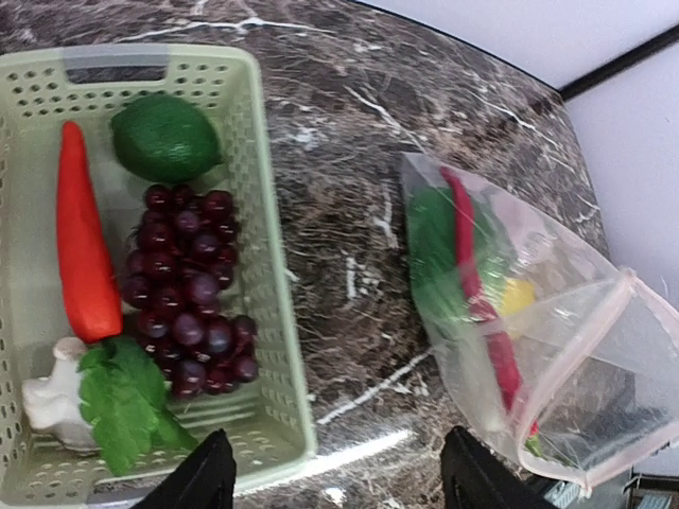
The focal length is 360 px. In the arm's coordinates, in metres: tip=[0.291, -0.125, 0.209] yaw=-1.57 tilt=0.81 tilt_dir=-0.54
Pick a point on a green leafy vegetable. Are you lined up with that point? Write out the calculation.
Green leafy vegetable: pixel (123, 395)
Going straight down, the gripper lands at: (226, 388)
Error right in the picture ≈ -0.069 m
Error up in the picture ≈ -0.004 m
Picture right, in the arm's axes = (cos(yaw), sin(yaw)) = (cos(-1.57), sin(-1.57)) = (0.001, -1.000)
Picture up, in the arm's axes = (-sin(yaw), cos(yaw)) = (1.000, 0.001)
Move = error right · picture right + error up · picture up = -0.069 · (0.001, -1.000) + (-0.004) · (1.000, 0.001) = (-0.004, 0.069) m
Goal = tip + move = (0.291, -0.125) + (-0.004, 0.069) = (0.287, -0.056) m
Distance to move = √((-0.004)² + 0.069²) = 0.069 m
Lined up (within 0.02 m)? 0.069 ≥ 0.02, so no
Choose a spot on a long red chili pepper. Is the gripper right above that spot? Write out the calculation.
Long red chili pepper: pixel (501, 349)
Going straight down, the gripper lands at: (226, 388)
Error right in the picture ≈ 0.176 m
Error up in the picture ≈ 0.021 m
Picture right, in the arm's axes = (cos(yaw), sin(yaw)) = (cos(-1.57), sin(-1.57)) = (0.001, -1.000)
Picture up, in the arm's axes = (-sin(yaw), cos(yaw)) = (1.000, 0.001)
Move = error right · picture right + error up · picture up = 0.176 · (0.001, -1.000) + 0.021 · (1.000, 0.001) = (0.021, -0.176) m
Goal = tip + move = (0.291, -0.125) + (0.021, -0.176) = (0.312, -0.301) m
Distance to move = √(0.021² + (-0.176)²) = 0.177 m
Lined up (within 0.02 m)? 0.177 ≥ 0.02, so no
